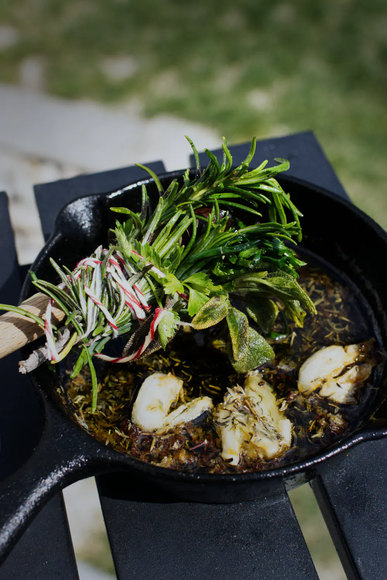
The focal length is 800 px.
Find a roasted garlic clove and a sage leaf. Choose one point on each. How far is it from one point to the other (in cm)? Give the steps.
Roasted garlic clove: at (252, 422), depth: about 35.6 cm
Sage leaf: at (238, 332), depth: about 36.2 cm
Difference across the image: about 4.0 cm
Depth difference = 36.2 - 35.6 = 0.6 cm
Straight-line distance = sqrt(difference across the image^2 + depth difference^2) = sqrt(4.0^2 + 0.6^2) = 4.0 cm
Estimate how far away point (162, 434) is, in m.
0.36
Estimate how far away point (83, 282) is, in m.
0.35
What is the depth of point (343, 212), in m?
0.42
